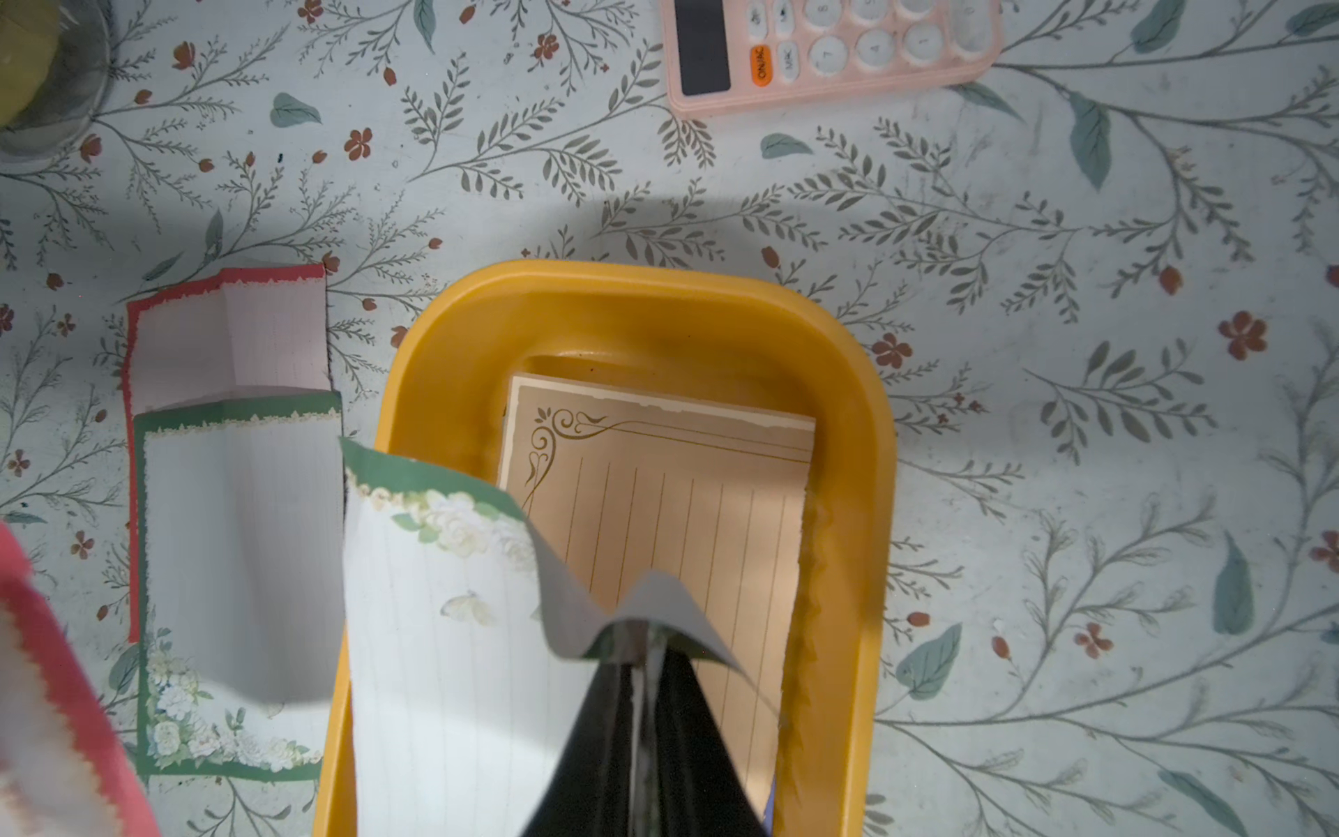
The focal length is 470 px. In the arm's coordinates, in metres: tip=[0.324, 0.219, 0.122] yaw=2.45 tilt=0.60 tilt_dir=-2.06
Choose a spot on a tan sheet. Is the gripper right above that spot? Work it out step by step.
Tan sheet: at (696, 508)
Going straight down, the gripper lands at: (653, 679)
Error right in the picture ≈ 0.005 m
Error up in the picture ≈ 0.026 m
Picture right, in the arm's axes = (cos(yaw), sin(yaw)) = (cos(2.45), sin(2.45)) = (-0.770, 0.638)
Picture up, in the arm's axes = (-sin(yaw), cos(yaw)) = (-0.638, -0.770)
Move = error right * picture right + error up * picture up = 0.005 * (-0.770, 0.638) + 0.026 * (-0.638, -0.770) = (-0.020, -0.017) m
Target = tip + move = (0.324, 0.219) + (-0.020, -0.017) = (0.304, 0.202) m
Length of the move = sqrt((-0.020)^2 + (-0.017)^2) = 0.026 m
Lined up (within 0.02 m)? 0.026 >= 0.02, so no
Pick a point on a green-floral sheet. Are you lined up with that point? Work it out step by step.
Green-floral sheet: at (434, 653)
Going straight down, the gripper lands at: (653, 679)
Error right in the picture ≈ -0.054 m
Error up in the picture ≈ -0.002 m
Picture right, in the arm's axes = (cos(yaw), sin(yaw)) = (cos(2.45), sin(2.45)) = (-0.770, 0.638)
Picture up, in the arm's axes = (-sin(yaw), cos(yaw)) = (-0.638, -0.770)
Move = error right * picture right + error up * picture up = -0.054 * (-0.770, 0.638) + (-0.002) * (-0.638, -0.770) = (0.043, -0.033) m
Target = tip + move = (0.324, 0.219) + (0.043, -0.033) = (0.367, 0.186) m
Length of the move = sqrt(0.043^2 + (-0.033)^2) = 0.054 m
Lined up (within 0.02 m)? 0.054 >= 0.02, so no
